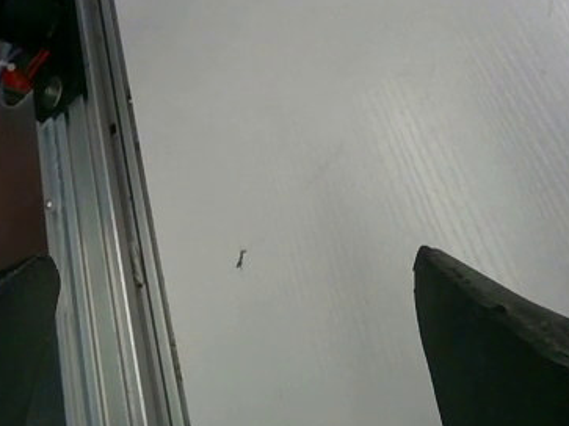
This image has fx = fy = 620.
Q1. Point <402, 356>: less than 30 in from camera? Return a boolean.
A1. true

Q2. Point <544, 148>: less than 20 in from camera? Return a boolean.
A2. true

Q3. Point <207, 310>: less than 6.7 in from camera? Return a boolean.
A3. false

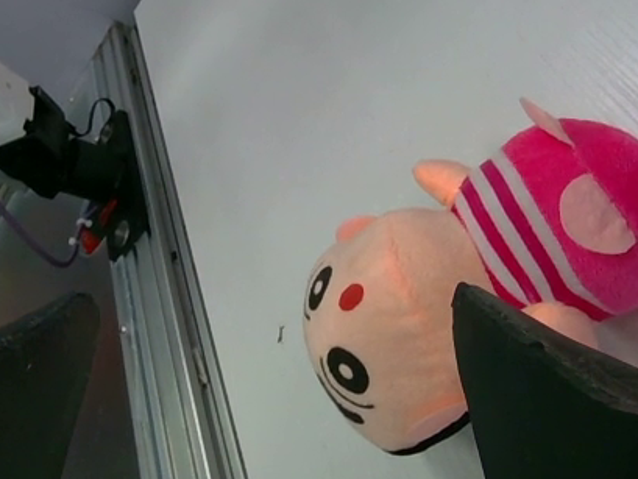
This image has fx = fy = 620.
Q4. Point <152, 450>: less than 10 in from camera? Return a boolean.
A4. false

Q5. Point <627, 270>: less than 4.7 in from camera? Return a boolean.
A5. false

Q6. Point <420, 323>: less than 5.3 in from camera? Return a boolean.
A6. false

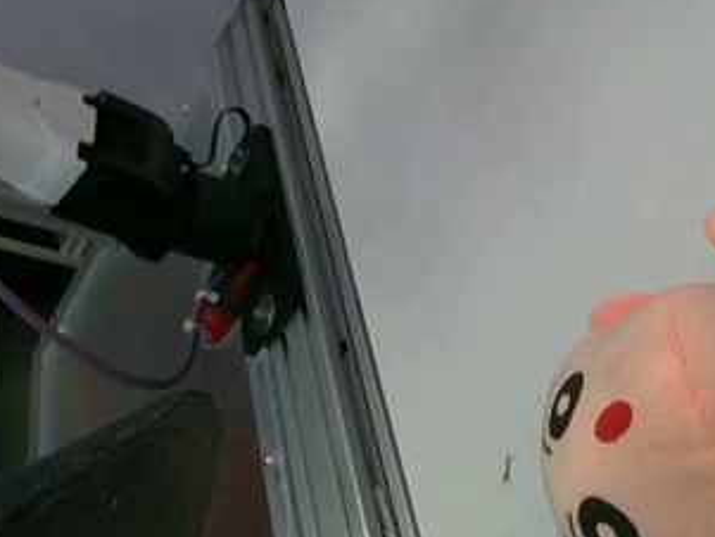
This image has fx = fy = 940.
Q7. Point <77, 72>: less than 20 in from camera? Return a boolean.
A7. false

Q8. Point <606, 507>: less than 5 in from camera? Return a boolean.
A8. false

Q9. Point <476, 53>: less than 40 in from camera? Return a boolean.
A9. true

